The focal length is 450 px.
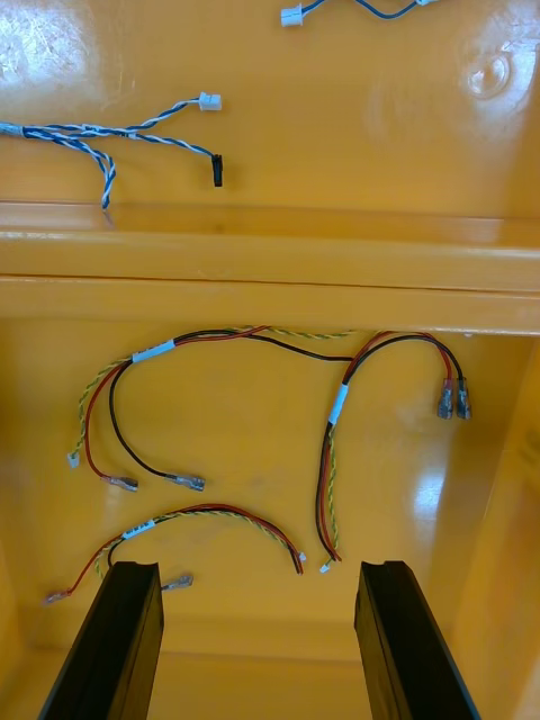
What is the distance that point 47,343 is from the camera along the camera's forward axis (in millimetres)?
227

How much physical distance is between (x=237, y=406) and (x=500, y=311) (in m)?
0.135

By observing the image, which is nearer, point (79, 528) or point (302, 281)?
point (302, 281)

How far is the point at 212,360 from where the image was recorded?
228 millimetres

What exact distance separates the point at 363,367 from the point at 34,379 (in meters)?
0.174

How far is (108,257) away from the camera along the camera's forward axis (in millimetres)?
147

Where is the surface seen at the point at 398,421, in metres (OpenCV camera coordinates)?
(0.075, 0.033, 0.240)

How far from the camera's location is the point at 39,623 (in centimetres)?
30.8

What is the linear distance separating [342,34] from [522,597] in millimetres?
281

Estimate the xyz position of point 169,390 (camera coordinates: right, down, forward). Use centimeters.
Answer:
(-4.8, 1.7, 23.6)

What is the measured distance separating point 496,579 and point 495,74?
25.8cm

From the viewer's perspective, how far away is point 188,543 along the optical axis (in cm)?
27.6

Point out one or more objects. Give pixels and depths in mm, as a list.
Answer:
- short red-yellow lead (207, 511): 265 mm

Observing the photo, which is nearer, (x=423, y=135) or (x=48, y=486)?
(x=423, y=135)

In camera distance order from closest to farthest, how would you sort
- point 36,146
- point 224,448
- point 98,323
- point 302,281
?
point 302,281
point 36,146
point 98,323
point 224,448

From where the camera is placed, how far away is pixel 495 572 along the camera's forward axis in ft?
0.839

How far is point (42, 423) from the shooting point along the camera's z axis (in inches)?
9.64

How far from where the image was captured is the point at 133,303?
0.499 ft
